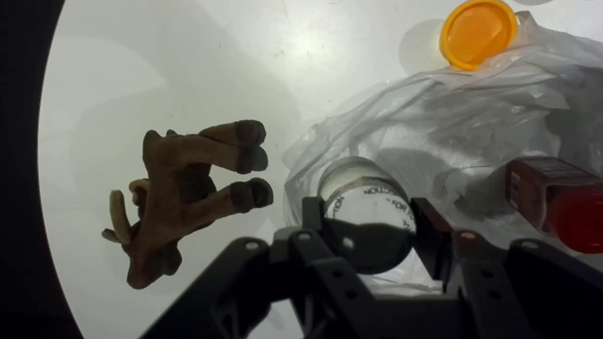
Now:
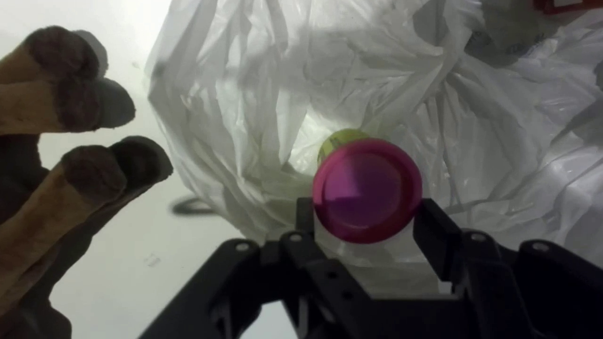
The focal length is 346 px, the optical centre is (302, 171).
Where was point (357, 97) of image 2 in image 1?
hidden
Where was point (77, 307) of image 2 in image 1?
[189, 253]
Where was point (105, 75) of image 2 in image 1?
[260, 144]
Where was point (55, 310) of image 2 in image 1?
[177, 250]
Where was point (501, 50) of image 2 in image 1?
[478, 211]
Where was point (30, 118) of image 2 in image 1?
[224, 162]
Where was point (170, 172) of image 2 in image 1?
[271, 203]
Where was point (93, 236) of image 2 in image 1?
[216, 219]
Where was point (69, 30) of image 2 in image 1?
[254, 121]
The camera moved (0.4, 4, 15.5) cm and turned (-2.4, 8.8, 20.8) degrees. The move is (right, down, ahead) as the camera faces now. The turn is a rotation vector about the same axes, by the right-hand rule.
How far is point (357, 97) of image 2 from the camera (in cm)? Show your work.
In image 1: hidden, so can't triangulate
Estimated depth ~ 20.6 cm
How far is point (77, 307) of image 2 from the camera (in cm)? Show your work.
In image 1: (189, 253)
Lens distortion: small
With the camera's turn undone = (189, 253) rotated by (2.4, -8.8, -20.8) degrees = (166, 288)
Shift in x = 166 - 77 = 89 px
Pixels from centre = 166 - 302 = -136 px
Depth = (focal length * move right - pixels from centre * move ahead) / shift = (346 * 0.4 - (-136) * 15.5) / 89 = (138.4 - (-2108)) / 89 = 2246.4 / 89 = 25.2 cm
